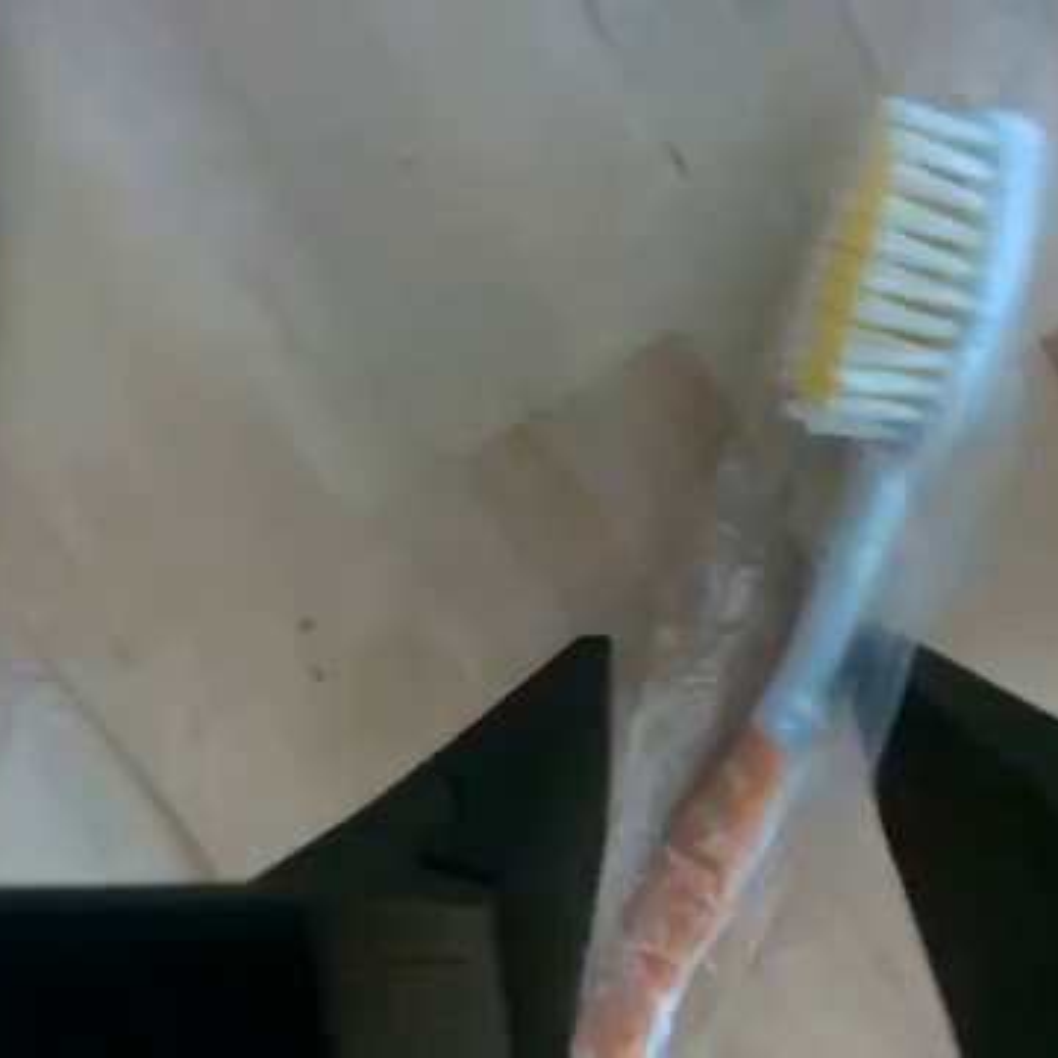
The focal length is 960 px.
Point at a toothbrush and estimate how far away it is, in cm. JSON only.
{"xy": [927, 251], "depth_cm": 8.6}
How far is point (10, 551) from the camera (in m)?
0.110
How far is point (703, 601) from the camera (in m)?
0.101
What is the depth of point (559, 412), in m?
0.100
